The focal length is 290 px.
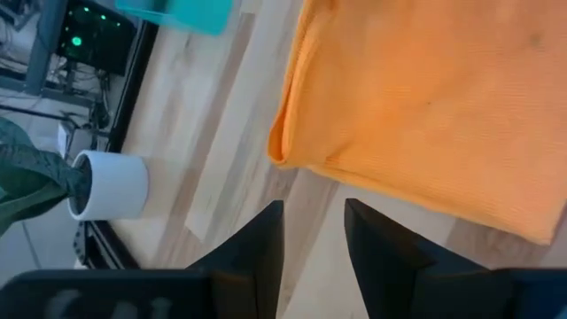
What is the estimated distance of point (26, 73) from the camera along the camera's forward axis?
223.9 cm

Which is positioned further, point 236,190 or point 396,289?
point 236,190

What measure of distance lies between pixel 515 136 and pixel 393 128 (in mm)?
72

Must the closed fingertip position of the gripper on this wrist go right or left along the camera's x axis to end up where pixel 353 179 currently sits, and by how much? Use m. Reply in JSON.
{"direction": "right", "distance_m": 0.043}

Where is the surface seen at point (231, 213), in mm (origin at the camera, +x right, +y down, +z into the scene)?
(-58, 54, 305)

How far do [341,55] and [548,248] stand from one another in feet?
0.579

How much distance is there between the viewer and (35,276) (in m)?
0.035

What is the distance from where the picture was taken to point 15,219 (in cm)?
31.0

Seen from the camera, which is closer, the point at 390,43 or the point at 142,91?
the point at 390,43

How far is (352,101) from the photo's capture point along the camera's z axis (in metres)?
0.223

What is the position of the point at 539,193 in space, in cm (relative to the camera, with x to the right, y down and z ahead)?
(14.4, 1.8, 16.1)

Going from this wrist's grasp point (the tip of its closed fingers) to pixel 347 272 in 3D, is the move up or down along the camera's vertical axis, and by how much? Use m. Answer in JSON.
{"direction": "down", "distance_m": 0.067}

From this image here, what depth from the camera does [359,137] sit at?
223mm

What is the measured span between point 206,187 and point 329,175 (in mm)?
161

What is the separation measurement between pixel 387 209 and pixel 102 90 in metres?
2.861

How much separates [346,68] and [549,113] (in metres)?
0.127

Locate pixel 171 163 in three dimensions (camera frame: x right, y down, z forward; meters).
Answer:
(-0.153, 0.002, 0.383)

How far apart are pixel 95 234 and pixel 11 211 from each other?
0.538ft

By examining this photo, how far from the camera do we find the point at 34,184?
0.311m

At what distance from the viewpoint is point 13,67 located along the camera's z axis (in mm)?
2227

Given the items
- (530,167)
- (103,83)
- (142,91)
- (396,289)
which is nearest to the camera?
(396,289)

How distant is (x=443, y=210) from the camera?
18.8cm

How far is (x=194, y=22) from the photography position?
33.8 centimetres

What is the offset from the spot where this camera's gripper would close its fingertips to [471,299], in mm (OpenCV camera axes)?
(17, 1, -68)

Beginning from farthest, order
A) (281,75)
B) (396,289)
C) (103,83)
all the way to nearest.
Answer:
(103,83), (281,75), (396,289)

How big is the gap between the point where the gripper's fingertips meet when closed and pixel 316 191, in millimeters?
140

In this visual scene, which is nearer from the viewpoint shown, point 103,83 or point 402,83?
point 402,83
